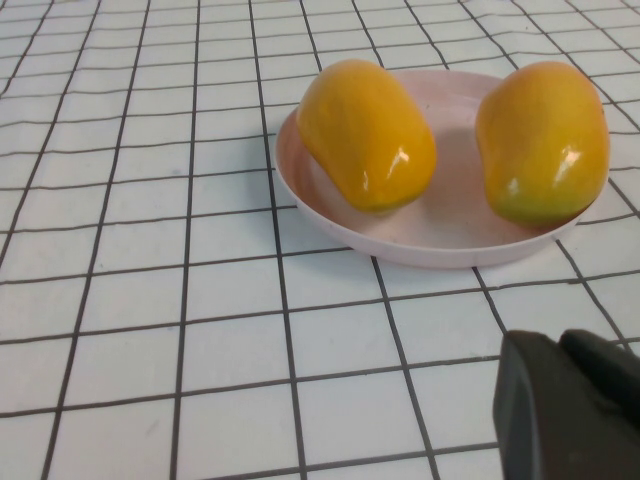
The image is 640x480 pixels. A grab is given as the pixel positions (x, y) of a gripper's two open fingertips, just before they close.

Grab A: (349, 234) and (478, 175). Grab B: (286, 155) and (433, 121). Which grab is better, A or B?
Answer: B

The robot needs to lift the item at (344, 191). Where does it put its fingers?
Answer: [[301, 165], [431, 124]]

